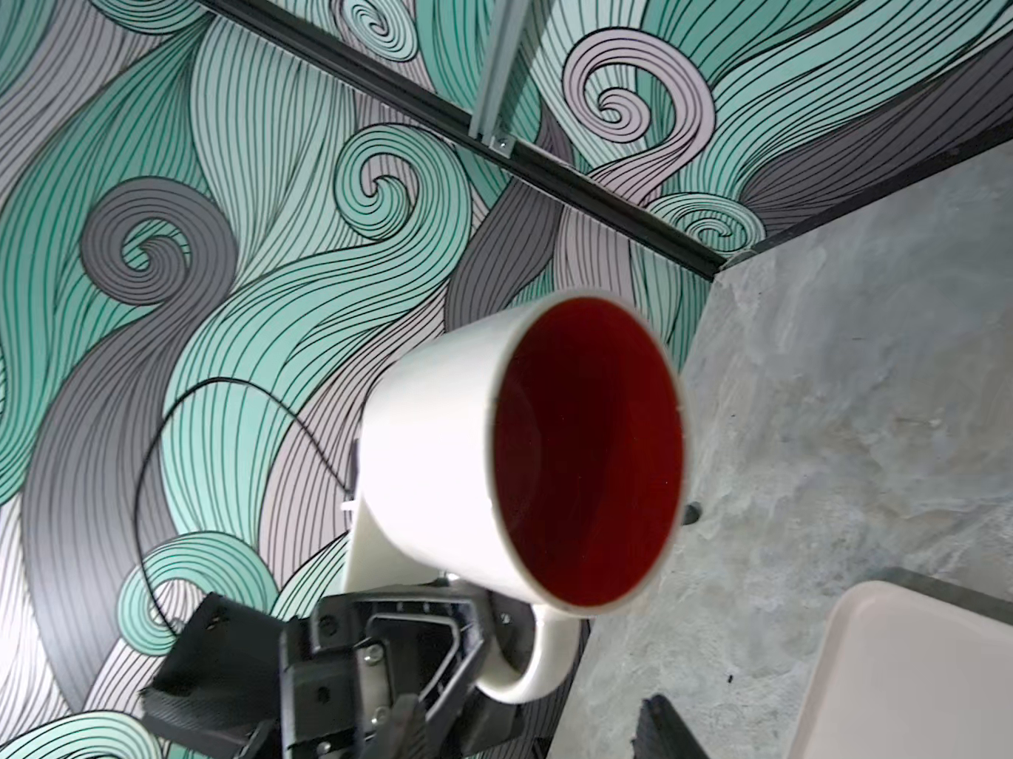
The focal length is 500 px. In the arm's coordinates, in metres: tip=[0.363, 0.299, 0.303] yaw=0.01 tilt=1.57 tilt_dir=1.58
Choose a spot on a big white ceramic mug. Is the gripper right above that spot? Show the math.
Big white ceramic mug: pixel (486, 448)
Where the gripper would land: right of the image
Error right in the image ≈ 0.029 m (as if seen from straight overhead; perspective puts the point's pixel left of the landing spot)
Error up in the image ≈ 0.035 m
Image right, in the arm's axes = (cos(yaw), sin(yaw)) = (cos(0.01), sin(0.01)) = (1.000, 0.010)
Image up, in the arm's axes = (-sin(yaw), cos(yaw)) = (-0.010, 1.000)
Move = error right · image right + error up · image up = 0.029 · (1.000, 0.010) + 0.035 · (-0.010, 1.000) = (0.029, 0.035) m
New position = tip + move = (0.363, 0.299) + (0.029, 0.035) = (0.392, 0.334) m
Length of the move = √(0.029² + 0.035²) = 0.045 m
Lined up (within 0.02 m)? 0.045 ≥ 0.02, so no
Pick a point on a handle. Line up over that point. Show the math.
Handle: pixel (515, 688)
Where the gripper would land: right of the image
Error right in the image ≈ -0.047 m
Error up in the image ≈ 0.046 m
Image right, in the arm's axes = (cos(yaw), sin(yaw)) = (cos(0.01), sin(0.01)) = (1.000, 0.010)
Image up, in the arm's axes = (-sin(yaw), cos(yaw)) = (-0.010, 1.000)
Move = error right · image right + error up · image up = -0.047 · (1.000, 0.010) + 0.046 · (-0.010, 1.000) = (-0.047, 0.046) m
New position = tip + move = (0.363, 0.299) + (-0.047, 0.046) = (0.316, 0.345) m
Length of the move = √((-0.047)² + 0.046²) = 0.066 m
Already lined up (within 0.02 m)? 0.066 ≥ 0.02, so no
